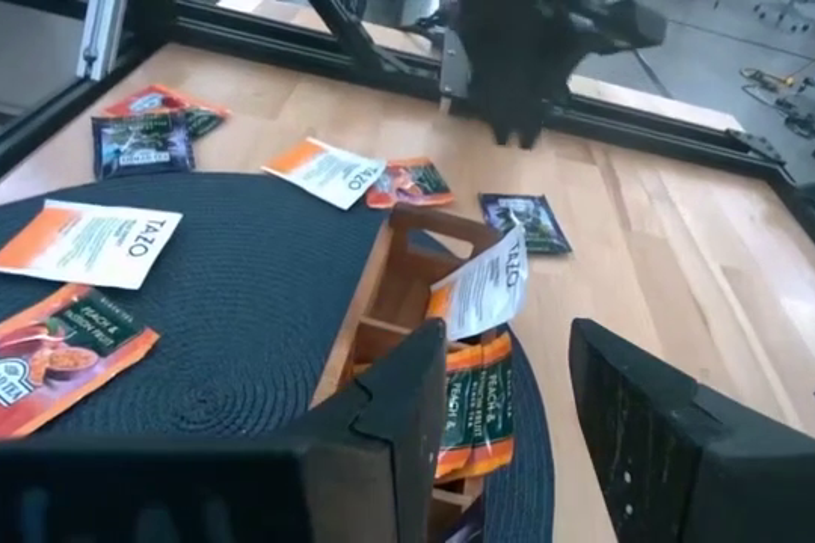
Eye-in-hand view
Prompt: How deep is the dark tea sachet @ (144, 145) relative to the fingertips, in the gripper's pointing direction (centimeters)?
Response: 28.3 centimeters

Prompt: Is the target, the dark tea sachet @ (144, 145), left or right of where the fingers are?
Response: left

